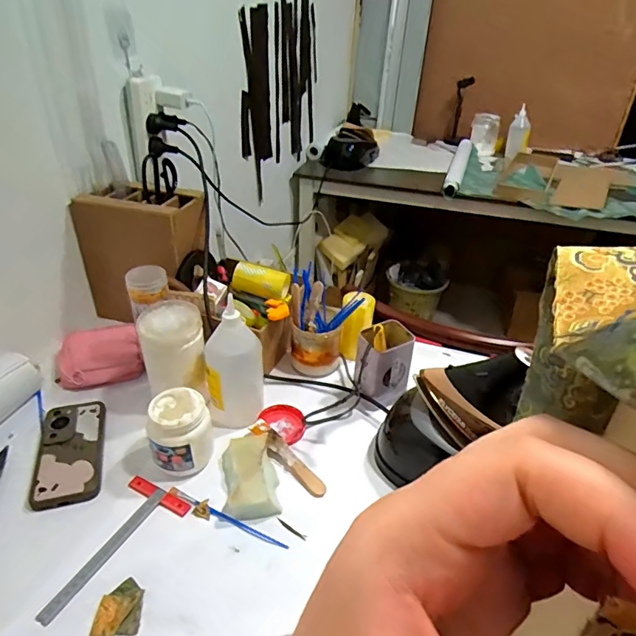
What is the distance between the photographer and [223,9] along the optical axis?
3.624ft

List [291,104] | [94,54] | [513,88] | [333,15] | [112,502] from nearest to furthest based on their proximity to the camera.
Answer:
[112,502]
[94,54]
[291,104]
[333,15]
[513,88]

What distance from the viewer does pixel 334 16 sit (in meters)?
1.763

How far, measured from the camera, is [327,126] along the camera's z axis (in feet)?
6.443

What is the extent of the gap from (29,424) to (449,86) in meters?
2.007

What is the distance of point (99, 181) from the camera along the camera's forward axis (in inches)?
32.07

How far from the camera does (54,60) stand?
690 millimetres

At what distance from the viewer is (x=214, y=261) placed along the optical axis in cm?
85.3

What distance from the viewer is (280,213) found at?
66.21 inches

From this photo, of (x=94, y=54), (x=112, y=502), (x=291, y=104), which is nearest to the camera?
(x=112, y=502)

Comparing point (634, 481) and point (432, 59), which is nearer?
point (634, 481)

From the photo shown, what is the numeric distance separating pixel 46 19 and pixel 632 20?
1.945 m

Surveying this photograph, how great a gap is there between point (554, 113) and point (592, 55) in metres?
0.225

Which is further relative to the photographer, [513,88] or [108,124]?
[513,88]

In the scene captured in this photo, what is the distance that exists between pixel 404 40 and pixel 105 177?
5.351 ft

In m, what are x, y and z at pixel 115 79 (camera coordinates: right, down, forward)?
(-0.340, -0.401, 0.808)

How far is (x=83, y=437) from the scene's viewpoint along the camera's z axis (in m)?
0.658

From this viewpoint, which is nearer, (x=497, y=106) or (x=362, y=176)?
(x=362, y=176)

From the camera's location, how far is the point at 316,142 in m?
1.893

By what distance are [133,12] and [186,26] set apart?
0.188m

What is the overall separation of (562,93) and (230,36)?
1.427 metres

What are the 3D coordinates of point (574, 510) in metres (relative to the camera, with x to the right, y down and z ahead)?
(0.056, 0.042, 0.106)

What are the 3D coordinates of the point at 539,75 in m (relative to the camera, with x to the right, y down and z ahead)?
(0.882, -0.964, 1.914)
